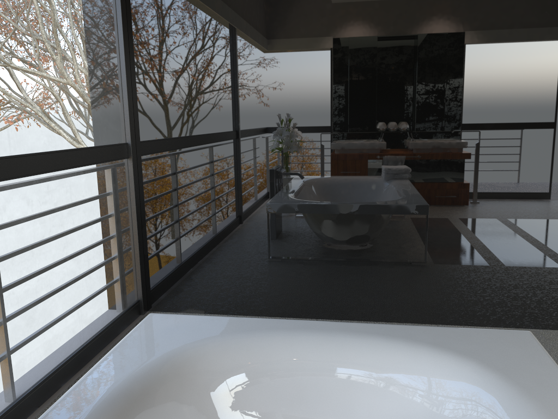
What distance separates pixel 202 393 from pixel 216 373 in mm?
70

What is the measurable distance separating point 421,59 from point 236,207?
52.2 inches

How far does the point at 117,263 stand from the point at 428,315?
449cm

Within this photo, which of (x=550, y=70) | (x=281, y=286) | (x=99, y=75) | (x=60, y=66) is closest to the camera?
(x=550, y=70)

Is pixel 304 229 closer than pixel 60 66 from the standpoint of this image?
Yes

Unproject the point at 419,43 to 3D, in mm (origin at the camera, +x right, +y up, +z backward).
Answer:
(751, 856, -2576)

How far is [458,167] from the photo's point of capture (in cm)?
265

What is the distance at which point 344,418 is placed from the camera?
150 centimetres

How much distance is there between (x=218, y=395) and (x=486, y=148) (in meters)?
1.94

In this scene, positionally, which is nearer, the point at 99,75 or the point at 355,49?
the point at 355,49

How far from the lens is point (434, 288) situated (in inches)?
110

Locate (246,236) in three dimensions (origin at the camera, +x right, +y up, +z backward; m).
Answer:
(-0.20, -0.19, -2.92)

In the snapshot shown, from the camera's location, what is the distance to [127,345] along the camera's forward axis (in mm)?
1543

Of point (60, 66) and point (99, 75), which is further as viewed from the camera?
point (60, 66)

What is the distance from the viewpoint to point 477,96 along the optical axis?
8.45 feet

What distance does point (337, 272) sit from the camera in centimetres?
287

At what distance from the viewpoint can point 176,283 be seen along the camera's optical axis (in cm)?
305

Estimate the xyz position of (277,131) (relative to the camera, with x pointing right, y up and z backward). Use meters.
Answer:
(-0.01, 0.42, -2.78)

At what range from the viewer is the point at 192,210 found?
2.95m

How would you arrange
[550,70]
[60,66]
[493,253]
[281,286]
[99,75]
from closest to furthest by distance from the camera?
[550,70], [493,253], [281,286], [99,75], [60,66]

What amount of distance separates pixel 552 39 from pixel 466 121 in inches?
22.6

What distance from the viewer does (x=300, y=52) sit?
2.68m

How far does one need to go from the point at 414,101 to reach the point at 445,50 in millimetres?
300
